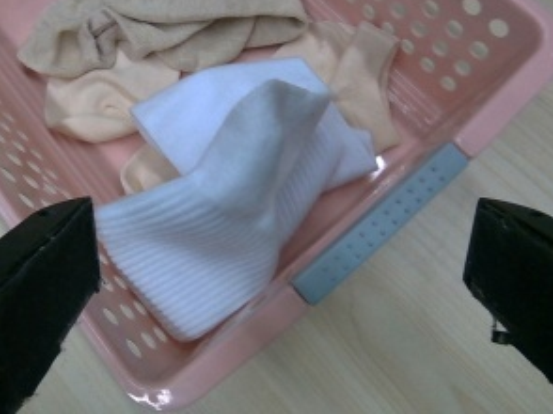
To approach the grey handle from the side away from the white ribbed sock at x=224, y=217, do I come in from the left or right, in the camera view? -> right
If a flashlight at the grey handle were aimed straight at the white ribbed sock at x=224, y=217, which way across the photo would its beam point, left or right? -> left
